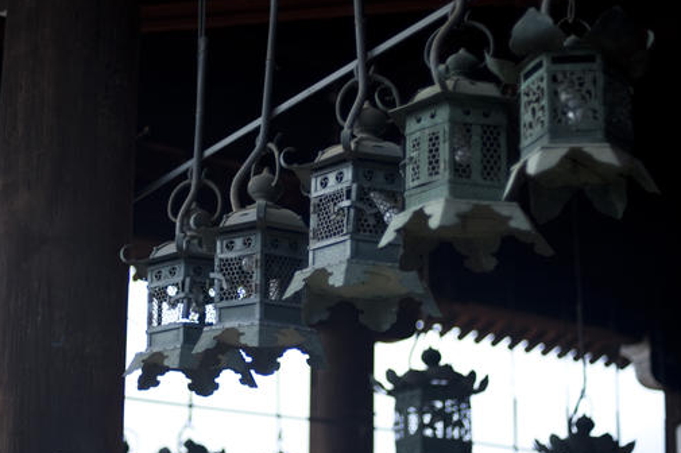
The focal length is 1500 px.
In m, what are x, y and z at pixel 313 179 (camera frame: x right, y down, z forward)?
(-0.07, -0.12, 3.84)

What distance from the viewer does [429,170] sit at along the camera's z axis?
10.7 feet

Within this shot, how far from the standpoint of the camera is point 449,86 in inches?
130

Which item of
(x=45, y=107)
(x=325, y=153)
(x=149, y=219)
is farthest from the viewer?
(x=149, y=219)

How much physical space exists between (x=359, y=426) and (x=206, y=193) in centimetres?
177

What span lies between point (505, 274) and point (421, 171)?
7.95m

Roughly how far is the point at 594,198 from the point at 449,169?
309 mm

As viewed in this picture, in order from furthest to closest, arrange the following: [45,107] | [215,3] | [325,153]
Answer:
[215,3] → [45,107] → [325,153]

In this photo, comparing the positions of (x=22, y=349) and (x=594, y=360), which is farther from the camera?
(x=594, y=360)

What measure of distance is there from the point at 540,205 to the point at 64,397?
1.68 metres

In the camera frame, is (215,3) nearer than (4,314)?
No

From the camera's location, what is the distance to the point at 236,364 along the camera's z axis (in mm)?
4065

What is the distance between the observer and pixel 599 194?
3.16 meters

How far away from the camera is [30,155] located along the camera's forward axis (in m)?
4.49

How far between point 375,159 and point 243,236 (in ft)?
1.86

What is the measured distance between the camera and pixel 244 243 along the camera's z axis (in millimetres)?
4065

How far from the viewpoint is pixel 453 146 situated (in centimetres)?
325

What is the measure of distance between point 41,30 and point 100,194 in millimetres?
554

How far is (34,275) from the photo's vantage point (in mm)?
4354

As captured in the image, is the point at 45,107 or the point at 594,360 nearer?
the point at 45,107

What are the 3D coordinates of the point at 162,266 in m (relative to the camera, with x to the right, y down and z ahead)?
(-0.53, 0.12, 4.46)

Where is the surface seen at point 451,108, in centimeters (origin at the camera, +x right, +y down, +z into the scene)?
(24, -26, 328)

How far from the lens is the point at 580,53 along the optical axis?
3036 millimetres
